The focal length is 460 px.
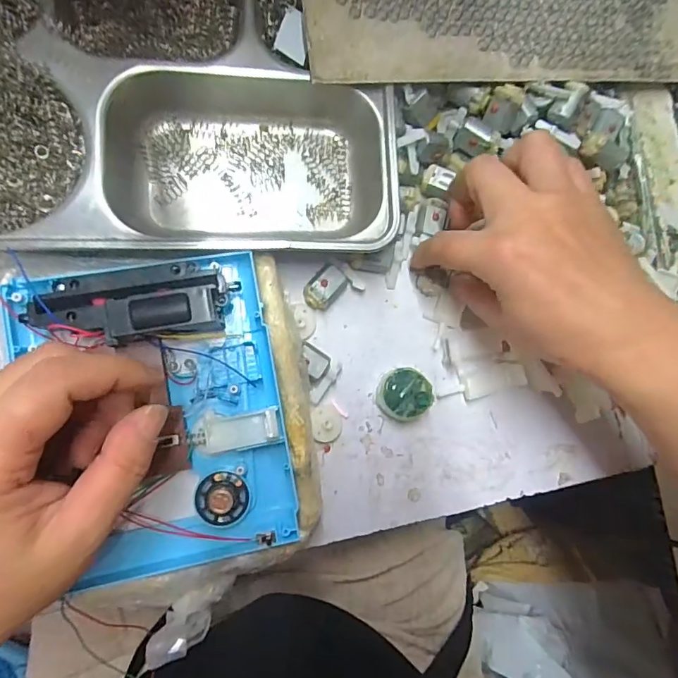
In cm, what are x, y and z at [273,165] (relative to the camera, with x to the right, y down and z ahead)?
(-4.3, -11.3, 30.3)

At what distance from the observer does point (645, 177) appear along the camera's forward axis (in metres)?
0.333

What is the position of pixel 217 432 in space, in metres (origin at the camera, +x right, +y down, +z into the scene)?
(-0.067, 0.051, 0.253)

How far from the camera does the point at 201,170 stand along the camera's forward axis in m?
0.297

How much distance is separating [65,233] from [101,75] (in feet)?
0.306

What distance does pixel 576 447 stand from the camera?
0.325 m

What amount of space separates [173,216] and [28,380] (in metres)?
0.153

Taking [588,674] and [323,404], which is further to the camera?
[588,674]

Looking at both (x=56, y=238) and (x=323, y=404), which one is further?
(x=323, y=404)

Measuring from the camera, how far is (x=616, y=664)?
544mm

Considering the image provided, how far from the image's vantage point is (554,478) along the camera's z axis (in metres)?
0.321

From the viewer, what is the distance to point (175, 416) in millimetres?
250

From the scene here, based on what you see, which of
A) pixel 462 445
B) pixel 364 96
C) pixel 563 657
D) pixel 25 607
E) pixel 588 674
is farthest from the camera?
pixel 588 674

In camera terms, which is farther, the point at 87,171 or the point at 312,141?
the point at 312,141

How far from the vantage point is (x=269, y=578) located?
367mm

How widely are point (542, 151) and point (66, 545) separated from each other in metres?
0.281

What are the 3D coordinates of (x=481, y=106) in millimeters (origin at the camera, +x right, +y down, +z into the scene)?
(93, -152, 302)

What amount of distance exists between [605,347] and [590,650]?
51.4cm

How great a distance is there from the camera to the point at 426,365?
0.317 m

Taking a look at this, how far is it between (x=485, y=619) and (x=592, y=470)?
0.758 ft

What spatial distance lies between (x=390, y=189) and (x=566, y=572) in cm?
54.5

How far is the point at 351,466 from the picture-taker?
0.303 m

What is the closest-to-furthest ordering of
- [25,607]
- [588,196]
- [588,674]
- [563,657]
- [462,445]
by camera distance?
[25,607] < [588,196] < [462,445] < [563,657] < [588,674]
